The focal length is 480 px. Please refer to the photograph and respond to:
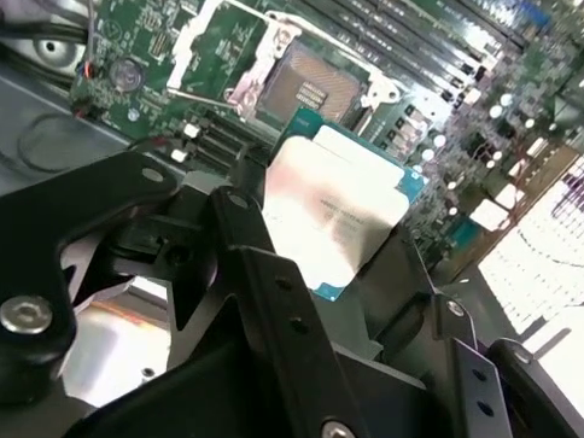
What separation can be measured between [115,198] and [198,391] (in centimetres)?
4.4

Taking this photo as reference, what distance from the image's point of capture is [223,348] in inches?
3.14

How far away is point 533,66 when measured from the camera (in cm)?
32.9

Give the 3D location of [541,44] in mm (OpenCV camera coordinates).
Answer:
(164, -115, 321)

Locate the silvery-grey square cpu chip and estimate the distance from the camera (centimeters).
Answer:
(332, 209), 14.7 centimeters

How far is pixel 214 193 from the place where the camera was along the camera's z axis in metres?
0.114

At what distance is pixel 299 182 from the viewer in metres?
0.146

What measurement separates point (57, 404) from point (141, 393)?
0.039 feet

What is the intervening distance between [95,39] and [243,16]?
102 mm

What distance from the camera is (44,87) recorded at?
0.347 metres

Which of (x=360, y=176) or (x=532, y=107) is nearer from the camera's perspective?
(x=360, y=176)

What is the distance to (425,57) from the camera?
1.057ft

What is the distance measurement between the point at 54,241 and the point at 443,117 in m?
0.311

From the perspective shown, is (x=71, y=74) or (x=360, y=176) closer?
(x=360, y=176)

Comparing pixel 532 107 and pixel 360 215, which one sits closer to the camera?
pixel 360 215

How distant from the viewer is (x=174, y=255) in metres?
0.110

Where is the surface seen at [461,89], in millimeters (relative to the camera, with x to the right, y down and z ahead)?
(116, -88, 333)

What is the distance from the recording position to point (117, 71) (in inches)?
12.98
